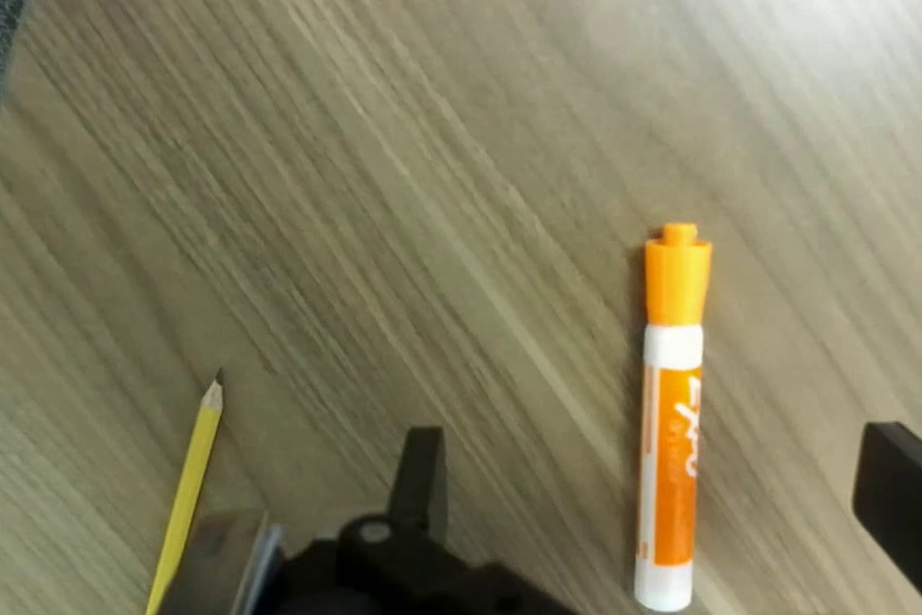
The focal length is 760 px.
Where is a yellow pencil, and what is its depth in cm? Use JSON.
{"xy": [212, 403], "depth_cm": 25.4}
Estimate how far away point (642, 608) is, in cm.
26.3
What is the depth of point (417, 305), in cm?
24.1
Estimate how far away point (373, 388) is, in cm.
25.0
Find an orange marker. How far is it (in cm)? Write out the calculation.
Position in the image: (678, 256)
Opposite edges: (642, 415), (697, 418)
Size in the image = √((697 - 642)² + (418 - 415)²) = 55 px
True size ≈ 1.7 cm
Depth = focal length × true size / size in the image = 760 × 1.7 / 55 = 23.5 cm
